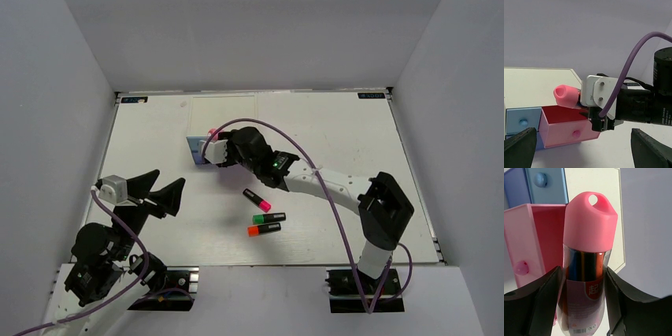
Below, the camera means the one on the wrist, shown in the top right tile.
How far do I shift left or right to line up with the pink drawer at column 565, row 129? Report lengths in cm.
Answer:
left: 5.0cm
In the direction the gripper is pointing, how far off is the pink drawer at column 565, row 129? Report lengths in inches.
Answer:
around 6.0in
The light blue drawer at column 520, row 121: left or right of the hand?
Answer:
left
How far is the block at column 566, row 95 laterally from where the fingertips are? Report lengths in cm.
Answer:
left: 3.8cm
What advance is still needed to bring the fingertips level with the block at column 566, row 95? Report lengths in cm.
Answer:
around 15.9cm
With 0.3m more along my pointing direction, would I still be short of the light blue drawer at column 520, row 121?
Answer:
nope
